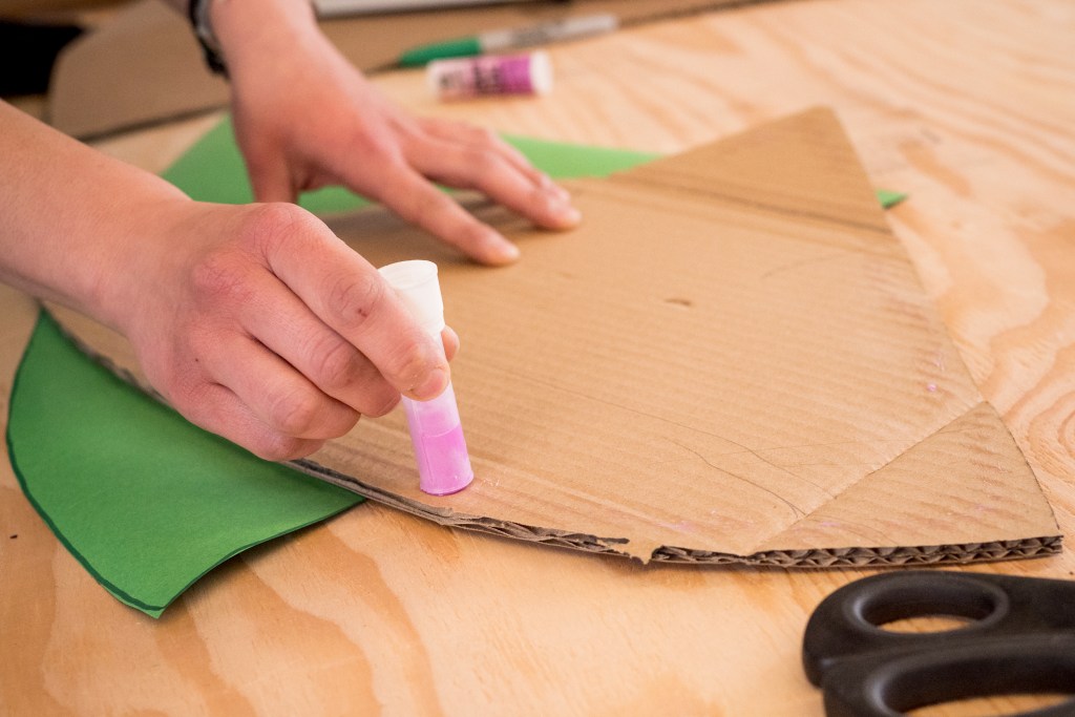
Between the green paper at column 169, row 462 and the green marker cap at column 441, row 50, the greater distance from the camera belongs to the green marker cap.
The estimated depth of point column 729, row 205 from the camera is 0.747 meters.
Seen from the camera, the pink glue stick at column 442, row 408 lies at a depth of 0.537 meters.
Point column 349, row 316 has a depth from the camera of 0.506 meters.
